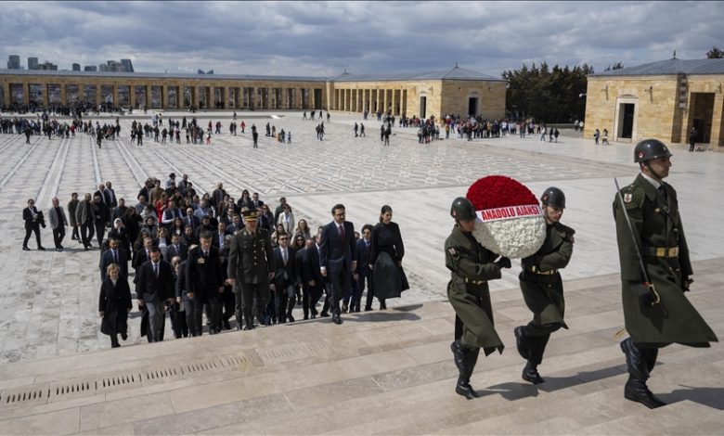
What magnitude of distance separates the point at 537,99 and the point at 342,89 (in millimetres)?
24902

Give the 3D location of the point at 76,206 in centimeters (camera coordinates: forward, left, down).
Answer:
(1208, 589, -24)

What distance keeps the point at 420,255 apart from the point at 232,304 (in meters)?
4.49

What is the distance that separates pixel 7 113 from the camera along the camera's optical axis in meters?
52.5

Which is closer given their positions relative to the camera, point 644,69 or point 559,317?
point 559,317

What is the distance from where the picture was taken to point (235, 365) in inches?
198

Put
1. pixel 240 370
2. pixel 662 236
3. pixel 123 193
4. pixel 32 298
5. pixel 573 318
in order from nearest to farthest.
pixel 662 236 → pixel 240 370 → pixel 573 318 → pixel 32 298 → pixel 123 193

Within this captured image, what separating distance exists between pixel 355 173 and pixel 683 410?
19.0 m

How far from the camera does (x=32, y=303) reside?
28.7ft

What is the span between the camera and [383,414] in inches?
157

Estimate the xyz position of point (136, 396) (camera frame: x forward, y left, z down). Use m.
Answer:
(4.41, 1.69, 1.34)

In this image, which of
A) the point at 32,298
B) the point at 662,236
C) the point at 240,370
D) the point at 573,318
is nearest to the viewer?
the point at 662,236

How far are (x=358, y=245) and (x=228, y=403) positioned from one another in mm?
3523

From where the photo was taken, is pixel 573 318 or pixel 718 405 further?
pixel 573 318

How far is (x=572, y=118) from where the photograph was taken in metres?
58.2

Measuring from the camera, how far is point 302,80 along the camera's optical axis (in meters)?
72.2

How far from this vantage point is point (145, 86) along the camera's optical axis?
64.8 meters

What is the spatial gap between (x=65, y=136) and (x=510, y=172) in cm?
3024

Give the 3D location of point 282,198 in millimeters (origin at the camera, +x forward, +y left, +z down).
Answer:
(11008, 1492, -358)

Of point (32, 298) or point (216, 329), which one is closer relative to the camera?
point (216, 329)

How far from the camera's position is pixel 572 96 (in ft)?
185

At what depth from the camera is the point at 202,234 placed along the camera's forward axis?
22.8ft

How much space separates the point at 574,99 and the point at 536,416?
57.7m
